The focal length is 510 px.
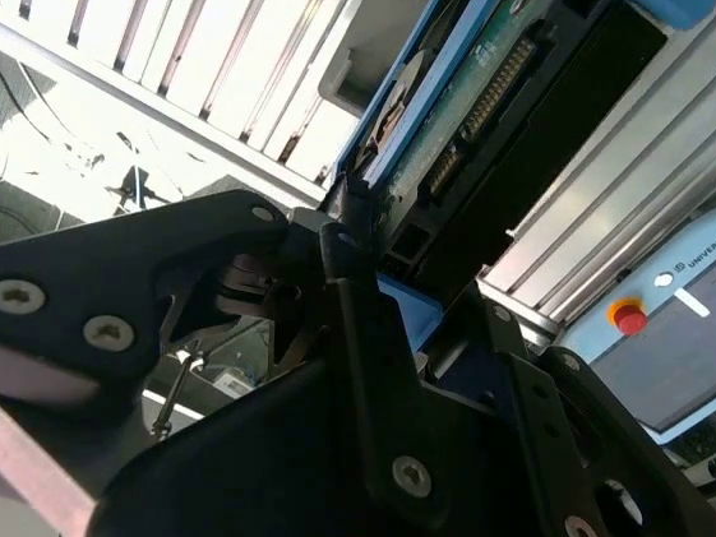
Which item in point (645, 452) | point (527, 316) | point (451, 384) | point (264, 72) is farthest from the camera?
point (527, 316)

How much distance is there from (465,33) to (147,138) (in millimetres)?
1370

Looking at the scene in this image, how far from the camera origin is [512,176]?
0.364 feet

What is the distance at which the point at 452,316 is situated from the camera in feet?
0.436

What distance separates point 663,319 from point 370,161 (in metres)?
0.479

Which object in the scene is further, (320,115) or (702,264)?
(702,264)

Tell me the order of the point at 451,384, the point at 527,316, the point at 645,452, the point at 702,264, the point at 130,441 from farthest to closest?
the point at 527,316 → the point at 702,264 → the point at 451,384 → the point at 645,452 → the point at 130,441

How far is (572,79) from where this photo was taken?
10.0 centimetres

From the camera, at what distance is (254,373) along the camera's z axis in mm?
1734

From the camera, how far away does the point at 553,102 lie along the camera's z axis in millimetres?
103

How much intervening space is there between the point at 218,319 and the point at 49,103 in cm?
148.8

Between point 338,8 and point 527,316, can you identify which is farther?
point 527,316

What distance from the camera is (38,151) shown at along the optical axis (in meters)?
1.366

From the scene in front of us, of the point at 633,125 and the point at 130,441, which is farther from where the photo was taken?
the point at 633,125

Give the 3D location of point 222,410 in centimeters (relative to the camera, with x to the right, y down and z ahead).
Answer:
(-1.9, 2.0, 7.0)

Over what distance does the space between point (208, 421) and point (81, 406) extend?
16mm

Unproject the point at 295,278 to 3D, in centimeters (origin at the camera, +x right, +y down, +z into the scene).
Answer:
(-1.4, 0.2, 11.2)

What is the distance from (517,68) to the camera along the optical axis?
10.3 cm

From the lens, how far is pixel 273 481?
0.210 ft

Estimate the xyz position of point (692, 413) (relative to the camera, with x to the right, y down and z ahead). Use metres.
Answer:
(0.400, 0.174, 0.597)

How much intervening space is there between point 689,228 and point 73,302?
0.534 m

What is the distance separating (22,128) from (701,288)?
5.058 ft

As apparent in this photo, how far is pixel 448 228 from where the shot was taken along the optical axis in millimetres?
119
